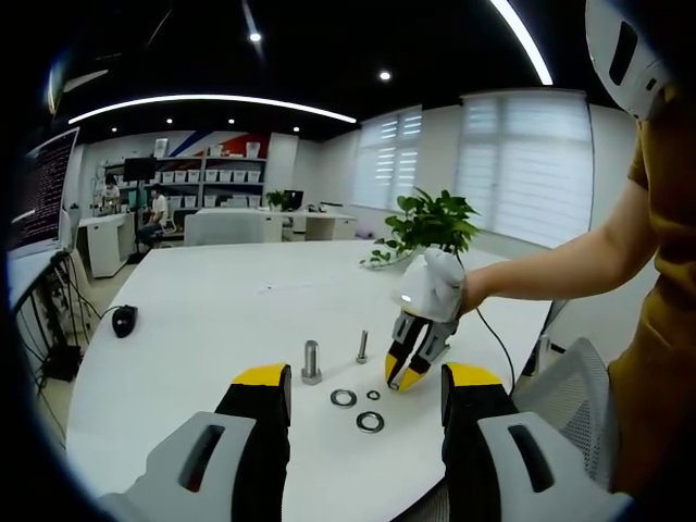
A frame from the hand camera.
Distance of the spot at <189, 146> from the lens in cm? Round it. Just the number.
358

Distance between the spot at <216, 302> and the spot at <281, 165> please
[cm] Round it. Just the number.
539

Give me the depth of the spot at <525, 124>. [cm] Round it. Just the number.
174

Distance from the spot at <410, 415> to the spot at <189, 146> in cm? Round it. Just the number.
580

